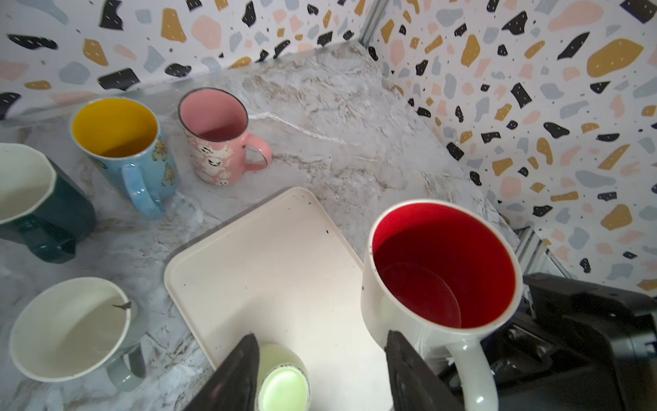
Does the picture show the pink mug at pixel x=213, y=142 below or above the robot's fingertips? above
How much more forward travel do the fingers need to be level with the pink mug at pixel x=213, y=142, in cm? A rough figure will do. 25
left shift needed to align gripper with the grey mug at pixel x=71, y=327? yes
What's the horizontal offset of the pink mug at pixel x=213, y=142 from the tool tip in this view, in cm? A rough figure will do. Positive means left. +14
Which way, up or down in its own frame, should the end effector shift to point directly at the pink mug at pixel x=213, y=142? up
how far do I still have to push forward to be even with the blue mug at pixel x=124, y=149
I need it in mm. 265
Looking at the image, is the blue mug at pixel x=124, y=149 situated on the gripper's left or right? left
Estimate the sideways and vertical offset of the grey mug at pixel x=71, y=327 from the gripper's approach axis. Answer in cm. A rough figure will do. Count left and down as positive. (+28, +13)
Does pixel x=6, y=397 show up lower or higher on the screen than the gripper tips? lower
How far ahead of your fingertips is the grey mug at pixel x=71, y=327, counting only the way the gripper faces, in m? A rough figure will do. 0.12
